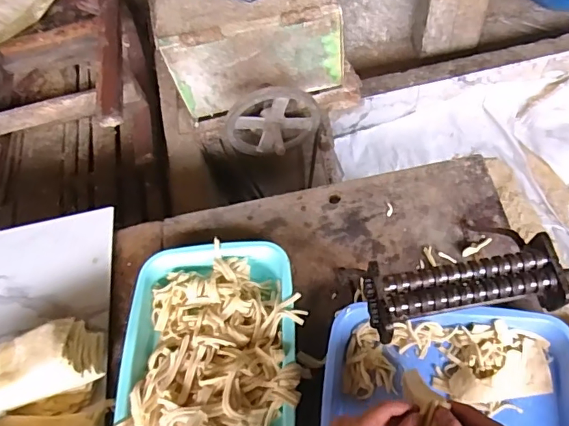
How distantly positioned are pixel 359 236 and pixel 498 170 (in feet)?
3.598

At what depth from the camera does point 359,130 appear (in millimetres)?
1741

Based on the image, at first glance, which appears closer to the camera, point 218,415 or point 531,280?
point 531,280

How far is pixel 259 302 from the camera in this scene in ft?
2.230

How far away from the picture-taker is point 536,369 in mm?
600

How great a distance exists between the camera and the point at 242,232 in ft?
2.512

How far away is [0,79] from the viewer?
4.953ft

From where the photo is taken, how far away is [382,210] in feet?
2.448

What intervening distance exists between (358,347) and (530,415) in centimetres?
22.9

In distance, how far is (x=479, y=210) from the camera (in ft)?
2.351

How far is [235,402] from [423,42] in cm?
168.4

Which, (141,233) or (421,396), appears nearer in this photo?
(421,396)

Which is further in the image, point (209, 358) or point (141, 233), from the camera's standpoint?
point (141, 233)

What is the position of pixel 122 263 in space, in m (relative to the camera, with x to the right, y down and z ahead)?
(-0.245, 0.076, 0.780)

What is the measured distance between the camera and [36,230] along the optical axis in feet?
2.761

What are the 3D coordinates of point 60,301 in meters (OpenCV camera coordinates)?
(-0.317, 0.126, 0.742)

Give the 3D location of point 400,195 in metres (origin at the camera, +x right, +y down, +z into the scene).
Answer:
(0.184, -0.027, 0.751)

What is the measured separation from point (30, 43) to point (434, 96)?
129.6cm

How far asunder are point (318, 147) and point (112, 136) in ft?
1.929

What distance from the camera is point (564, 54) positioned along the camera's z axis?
166.4 cm

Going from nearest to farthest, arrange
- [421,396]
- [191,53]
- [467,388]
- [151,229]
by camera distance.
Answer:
[421,396], [467,388], [151,229], [191,53]

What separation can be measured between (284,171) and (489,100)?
37.49 inches

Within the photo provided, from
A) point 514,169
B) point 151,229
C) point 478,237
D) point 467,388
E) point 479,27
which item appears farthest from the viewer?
point 479,27
